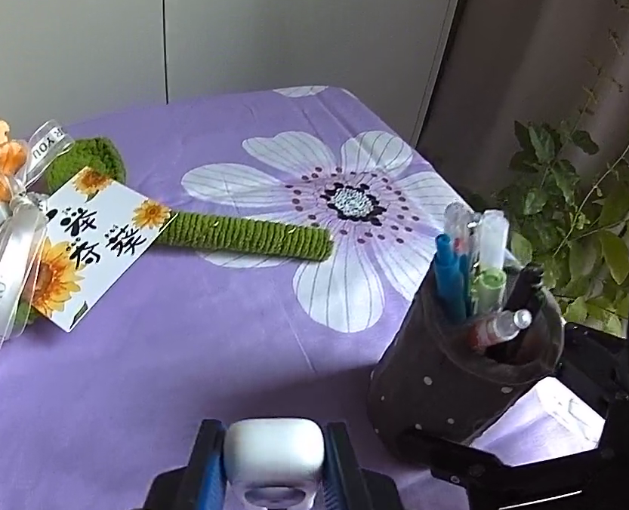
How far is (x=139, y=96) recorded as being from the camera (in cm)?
64.2

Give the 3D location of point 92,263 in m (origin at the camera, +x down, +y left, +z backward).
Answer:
(0.002, 0.137, -0.265)

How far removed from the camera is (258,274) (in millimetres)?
313

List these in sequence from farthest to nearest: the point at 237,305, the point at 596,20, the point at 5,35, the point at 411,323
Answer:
the point at 596,20 → the point at 5,35 → the point at 237,305 → the point at 411,323

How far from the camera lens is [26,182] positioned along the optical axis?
29.3 cm

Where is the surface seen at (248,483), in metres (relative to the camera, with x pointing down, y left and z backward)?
(0.054, 0.015, -0.100)

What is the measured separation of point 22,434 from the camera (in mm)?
204

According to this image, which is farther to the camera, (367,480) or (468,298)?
(468,298)

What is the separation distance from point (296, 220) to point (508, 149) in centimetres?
65.7

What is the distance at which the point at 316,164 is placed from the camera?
0.412 m

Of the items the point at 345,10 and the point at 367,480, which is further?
the point at 345,10

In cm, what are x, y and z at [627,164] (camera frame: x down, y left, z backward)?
(-15.2, -47.2, -57.6)

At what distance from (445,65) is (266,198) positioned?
74.6cm

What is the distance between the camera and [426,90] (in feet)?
2.996

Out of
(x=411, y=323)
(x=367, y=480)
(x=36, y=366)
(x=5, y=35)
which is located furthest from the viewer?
(x=5, y=35)

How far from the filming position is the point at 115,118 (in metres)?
0.435

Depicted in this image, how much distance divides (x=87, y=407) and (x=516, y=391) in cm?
21.8

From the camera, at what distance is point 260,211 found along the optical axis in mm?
358

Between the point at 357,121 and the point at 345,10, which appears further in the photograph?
the point at 345,10

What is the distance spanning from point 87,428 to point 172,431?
49 millimetres

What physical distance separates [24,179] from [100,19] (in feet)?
1.244

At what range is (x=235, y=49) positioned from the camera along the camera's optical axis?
0.667m

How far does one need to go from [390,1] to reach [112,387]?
755mm
